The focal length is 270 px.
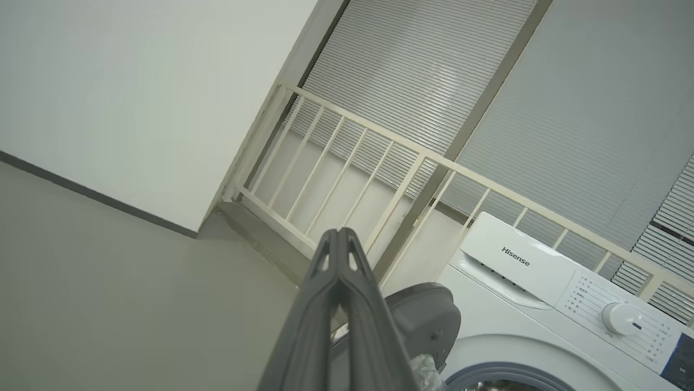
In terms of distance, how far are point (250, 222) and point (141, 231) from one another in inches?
20.68

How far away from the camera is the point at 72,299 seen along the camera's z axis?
0.638 metres

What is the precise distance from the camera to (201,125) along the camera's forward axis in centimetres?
106.3

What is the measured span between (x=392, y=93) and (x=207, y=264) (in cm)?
123.6

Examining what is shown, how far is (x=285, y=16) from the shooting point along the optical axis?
1050mm

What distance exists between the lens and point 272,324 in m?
0.974

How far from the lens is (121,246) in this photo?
34.99 inches

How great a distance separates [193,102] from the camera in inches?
40.19

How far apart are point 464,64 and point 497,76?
0.576ft

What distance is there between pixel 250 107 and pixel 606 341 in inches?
49.08

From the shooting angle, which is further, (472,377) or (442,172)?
(442,172)

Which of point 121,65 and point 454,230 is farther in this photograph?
point 454,230

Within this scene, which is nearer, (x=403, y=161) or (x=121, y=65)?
(x=121, y=65)

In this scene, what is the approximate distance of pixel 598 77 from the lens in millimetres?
1164

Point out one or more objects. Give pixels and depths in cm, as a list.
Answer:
- cream railing (380,163): 132.5 cm

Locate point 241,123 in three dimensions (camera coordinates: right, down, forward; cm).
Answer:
(-44.7, -27.9, 112.3)

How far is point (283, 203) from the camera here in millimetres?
1498

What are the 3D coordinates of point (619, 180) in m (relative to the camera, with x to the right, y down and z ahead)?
(1.192, -0.035, 1.097)
